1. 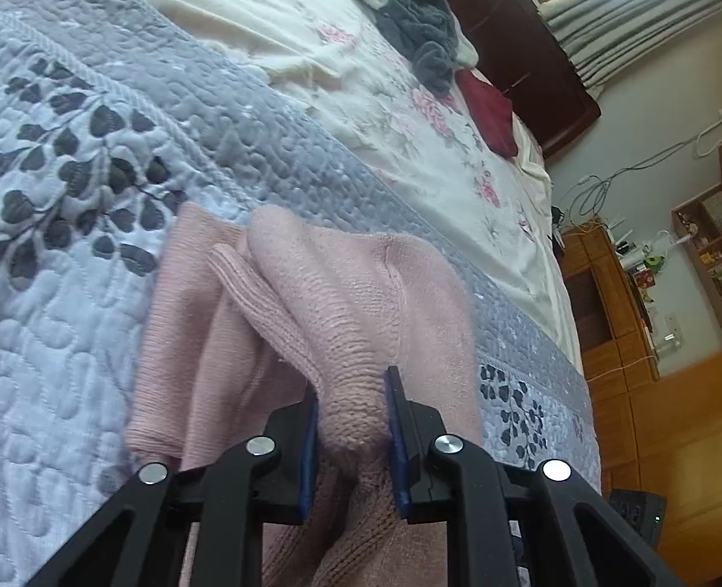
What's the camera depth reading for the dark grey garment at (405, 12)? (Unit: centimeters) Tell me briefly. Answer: Roughly 75.6 cm.
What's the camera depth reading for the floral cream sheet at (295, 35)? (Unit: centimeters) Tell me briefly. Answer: 43.4 cm or so.
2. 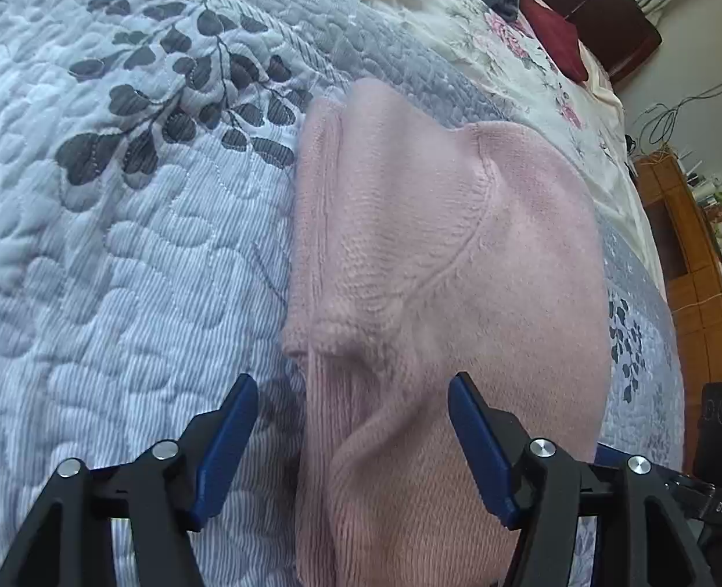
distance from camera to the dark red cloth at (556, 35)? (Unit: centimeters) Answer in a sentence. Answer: It's about 82.3 cm away.
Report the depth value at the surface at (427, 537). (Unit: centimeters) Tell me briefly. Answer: Around 11.5 cm.
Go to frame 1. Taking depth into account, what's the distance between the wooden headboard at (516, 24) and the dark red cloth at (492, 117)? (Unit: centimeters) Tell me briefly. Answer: About 64.3 cm.
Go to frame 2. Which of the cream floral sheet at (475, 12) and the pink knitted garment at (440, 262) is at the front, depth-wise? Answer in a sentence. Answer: I'd say the pink knitted garment.
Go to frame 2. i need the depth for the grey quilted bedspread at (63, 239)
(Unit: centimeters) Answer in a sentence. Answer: The camera is 10.1 cm from the grey quilted bedspread at (63, 239).
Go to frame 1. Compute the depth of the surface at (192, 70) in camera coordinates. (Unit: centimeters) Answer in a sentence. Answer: The surface at (192, 70) sits about 25.3 cm away.
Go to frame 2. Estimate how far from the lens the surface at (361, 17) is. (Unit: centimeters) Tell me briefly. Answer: Estimated at 25.8 cm.
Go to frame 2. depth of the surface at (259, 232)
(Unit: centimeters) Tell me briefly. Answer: Somewhere near 16.1 cm.
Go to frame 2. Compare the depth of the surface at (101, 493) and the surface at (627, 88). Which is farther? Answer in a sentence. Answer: The surface at (627, 88) is further.
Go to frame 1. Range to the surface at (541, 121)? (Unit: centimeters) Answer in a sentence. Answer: Its depth is about 149.0 cm.
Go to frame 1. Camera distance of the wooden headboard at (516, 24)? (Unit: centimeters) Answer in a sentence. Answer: It's about 115.1 cm away.
